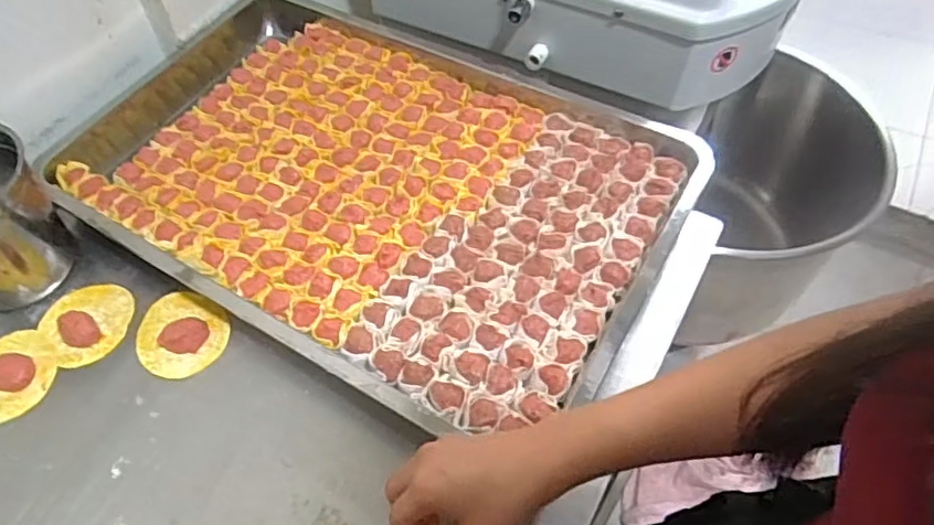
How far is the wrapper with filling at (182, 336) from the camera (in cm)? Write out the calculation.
Edges: (135, 337), (230, 337)
Physical size ~ 8.6 cm
Size in the image = 230 - 135 = 95 px
Focal length ~ 650 px
Distance = focal length * physical size / size in the image = 650 * 8.6 / 95 = 58.8 cm
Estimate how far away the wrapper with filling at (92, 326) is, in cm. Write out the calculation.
Edges: (48, 344), (132, 294)
Physical size ~ 9.1 cm
Size in the image = sqrt((132 - 48)**2 + (344 - 294)**2) = 98 px
Distance = focal length * physical size / size in the image = 650 * 9.1 / 98 = 60.4 cm
